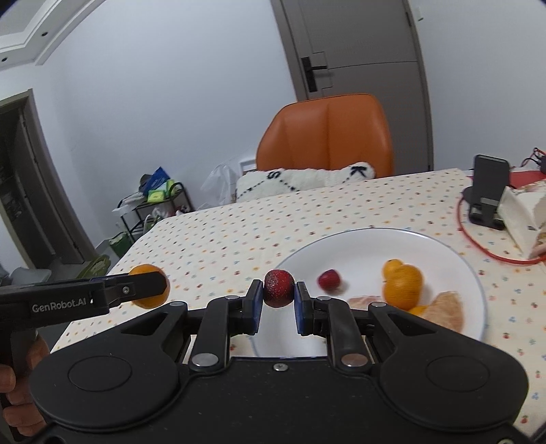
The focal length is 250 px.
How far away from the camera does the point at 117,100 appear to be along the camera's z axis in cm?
161.6

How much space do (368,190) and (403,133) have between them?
4.521 ft

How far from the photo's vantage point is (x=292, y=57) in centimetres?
136.6

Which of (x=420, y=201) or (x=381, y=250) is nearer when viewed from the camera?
(x=381, y=250)

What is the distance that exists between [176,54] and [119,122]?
77.2cm

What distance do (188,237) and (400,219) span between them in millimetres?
381

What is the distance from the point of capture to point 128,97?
1600 mm

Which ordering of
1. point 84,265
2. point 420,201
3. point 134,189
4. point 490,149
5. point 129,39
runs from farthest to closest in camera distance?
1. point 84,265
2. point 134,189
3. point 129,39
4. point 490,149
5. point 420,201

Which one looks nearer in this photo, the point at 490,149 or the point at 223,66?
the point at 490,149

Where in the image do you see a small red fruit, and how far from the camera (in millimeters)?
(329, 279), 252 millimeters

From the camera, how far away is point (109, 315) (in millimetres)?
312

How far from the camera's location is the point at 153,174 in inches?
75.94

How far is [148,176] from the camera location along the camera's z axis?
1.880m

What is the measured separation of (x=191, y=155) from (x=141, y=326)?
1.940m

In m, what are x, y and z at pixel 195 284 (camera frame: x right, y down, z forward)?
(-0.121, 0.084, 0.341)

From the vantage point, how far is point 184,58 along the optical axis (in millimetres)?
1429

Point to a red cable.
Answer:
(478,246)

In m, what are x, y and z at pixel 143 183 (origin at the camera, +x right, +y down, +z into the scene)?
(-1.149, -0.345, 1.882)

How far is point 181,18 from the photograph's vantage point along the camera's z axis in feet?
4.127
